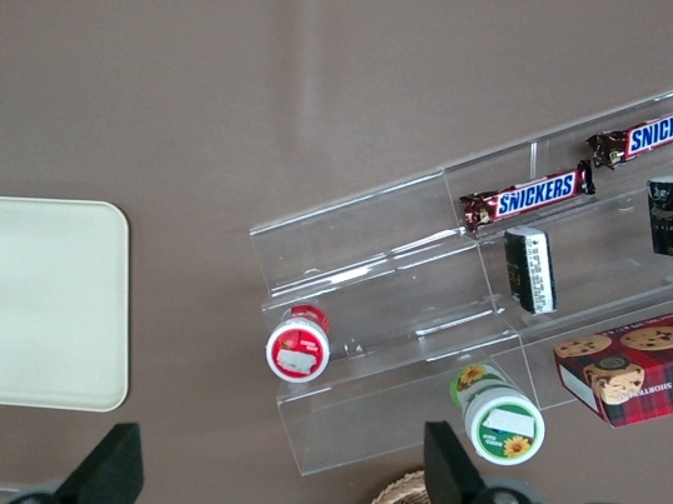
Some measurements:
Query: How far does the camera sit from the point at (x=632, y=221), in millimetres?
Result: 572 millimetres
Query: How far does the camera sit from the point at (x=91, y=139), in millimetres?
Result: 580 millimetres
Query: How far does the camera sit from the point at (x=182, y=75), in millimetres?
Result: 565 millimetres
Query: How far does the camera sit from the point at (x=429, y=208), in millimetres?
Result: 576 millimetres
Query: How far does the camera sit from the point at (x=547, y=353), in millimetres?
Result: 478 millimetres
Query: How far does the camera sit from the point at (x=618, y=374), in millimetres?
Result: 374 millimetres
